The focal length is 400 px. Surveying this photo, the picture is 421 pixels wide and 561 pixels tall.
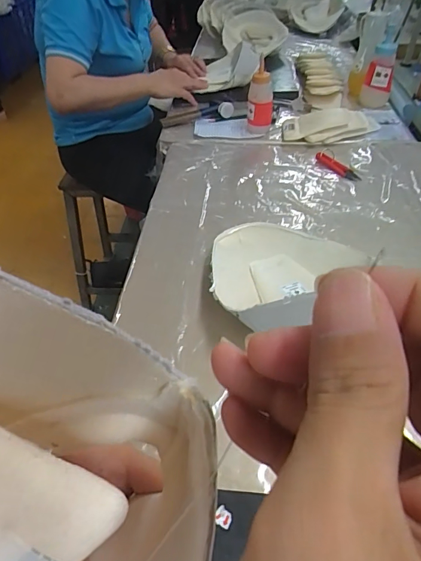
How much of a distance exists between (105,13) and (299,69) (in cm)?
52.8

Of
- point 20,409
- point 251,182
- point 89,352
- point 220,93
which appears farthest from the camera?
point 220,93

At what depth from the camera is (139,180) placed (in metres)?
1.004

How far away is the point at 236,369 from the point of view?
0.392 ft

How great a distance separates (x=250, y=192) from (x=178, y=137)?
0.256m

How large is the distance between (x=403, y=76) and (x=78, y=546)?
126.7 cm

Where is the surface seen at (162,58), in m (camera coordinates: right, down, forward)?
(-0.132, -0.614, 1.110)

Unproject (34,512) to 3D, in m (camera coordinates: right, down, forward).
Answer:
(-0.061, 0.081, 0.139)

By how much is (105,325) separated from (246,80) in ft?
3.201

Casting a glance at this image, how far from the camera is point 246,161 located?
775 millimetres

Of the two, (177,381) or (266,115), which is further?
(266,115)

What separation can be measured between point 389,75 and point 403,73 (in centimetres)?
25.9

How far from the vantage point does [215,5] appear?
4.711 feet

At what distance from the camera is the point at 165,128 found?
0.865 meters

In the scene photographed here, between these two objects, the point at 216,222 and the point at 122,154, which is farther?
the point at 122,154

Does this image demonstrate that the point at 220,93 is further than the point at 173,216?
Yes

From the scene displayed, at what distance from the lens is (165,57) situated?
1.109m

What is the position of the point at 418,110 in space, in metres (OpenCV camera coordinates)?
(0.437, -0.357, 0.839)

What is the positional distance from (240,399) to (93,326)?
1.99 inches

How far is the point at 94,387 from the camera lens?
0.153 m

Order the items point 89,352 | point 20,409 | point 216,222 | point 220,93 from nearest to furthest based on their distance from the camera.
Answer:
point 89,352 < point 20,409 < point 216,222 < point 220,93

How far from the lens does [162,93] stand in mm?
917

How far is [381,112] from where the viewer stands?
0.913 m
